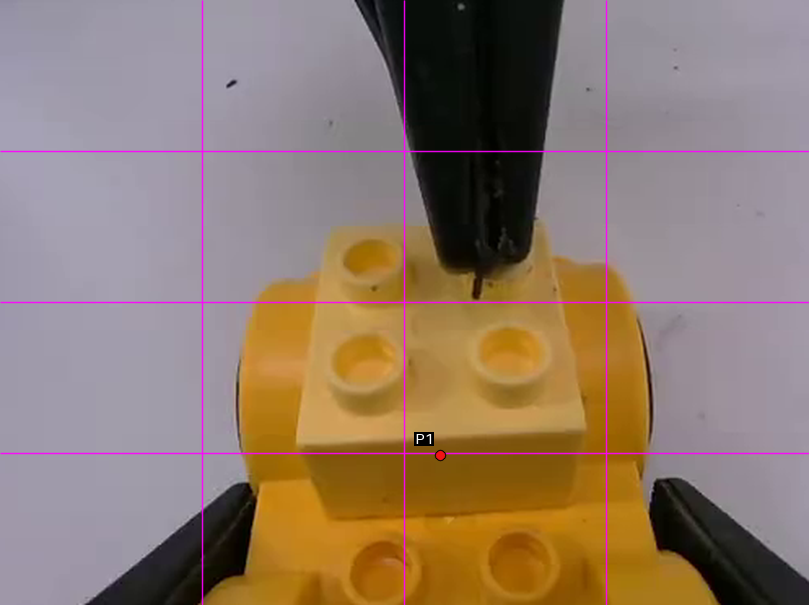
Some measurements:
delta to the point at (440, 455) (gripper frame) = 0.003 meters left, 0.021 meters up and 0.011 meters back
